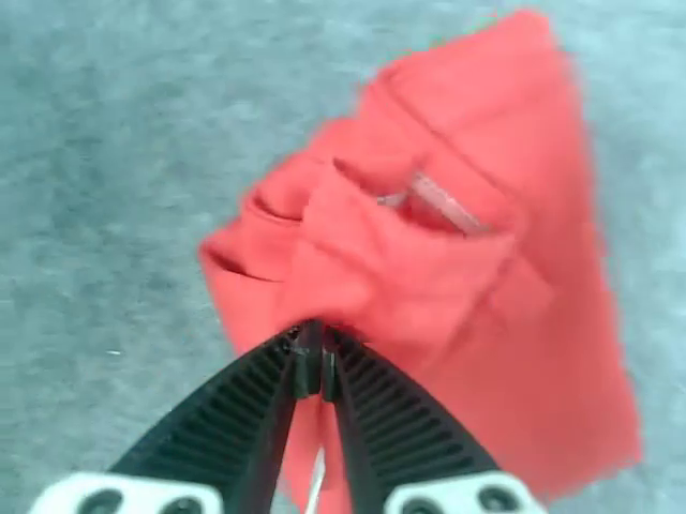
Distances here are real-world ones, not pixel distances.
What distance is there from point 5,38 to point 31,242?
6.3cm

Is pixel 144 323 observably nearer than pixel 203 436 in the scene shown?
No

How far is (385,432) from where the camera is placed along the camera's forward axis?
0.304ft

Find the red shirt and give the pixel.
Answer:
(483, 320)

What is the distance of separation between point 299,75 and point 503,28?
66mm

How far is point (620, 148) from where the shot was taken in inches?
6.75

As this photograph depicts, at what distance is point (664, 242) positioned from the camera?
0.183 meters

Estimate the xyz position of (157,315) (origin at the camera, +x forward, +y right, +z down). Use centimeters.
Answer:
(17.0, -6.9, 2.0)

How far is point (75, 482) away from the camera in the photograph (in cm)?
7.2

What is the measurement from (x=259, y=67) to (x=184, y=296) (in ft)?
0.264

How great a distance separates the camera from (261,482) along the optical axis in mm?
88

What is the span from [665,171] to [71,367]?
0.734 ft

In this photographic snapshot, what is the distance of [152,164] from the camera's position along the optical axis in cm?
15.6

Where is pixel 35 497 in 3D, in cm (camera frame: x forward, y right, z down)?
(18.3, -12.1, 9.2)

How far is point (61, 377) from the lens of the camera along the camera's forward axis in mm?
172

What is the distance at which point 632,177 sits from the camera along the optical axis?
175 mm

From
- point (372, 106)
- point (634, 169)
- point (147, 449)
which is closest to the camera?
point (147, 449)

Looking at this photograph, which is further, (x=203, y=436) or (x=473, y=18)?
(x=473, y=18)
